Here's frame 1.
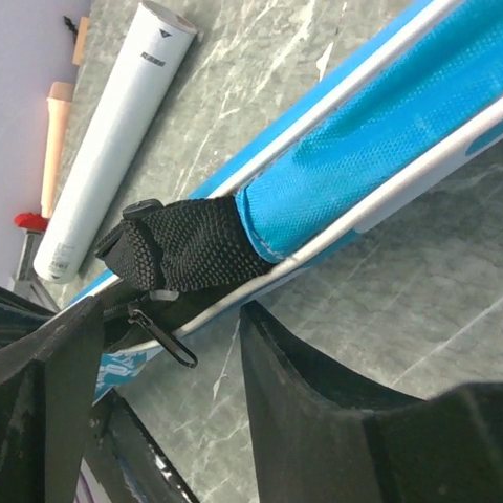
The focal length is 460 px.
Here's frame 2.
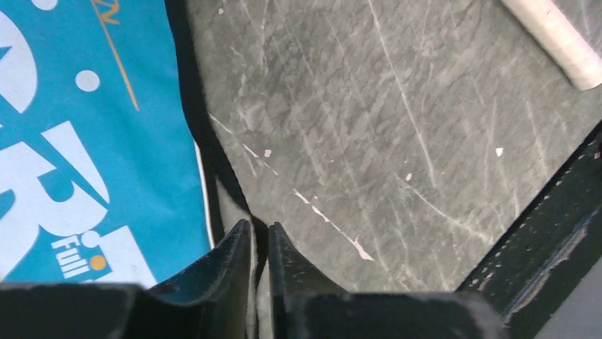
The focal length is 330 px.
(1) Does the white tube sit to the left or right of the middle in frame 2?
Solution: right
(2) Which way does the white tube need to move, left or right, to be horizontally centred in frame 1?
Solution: right
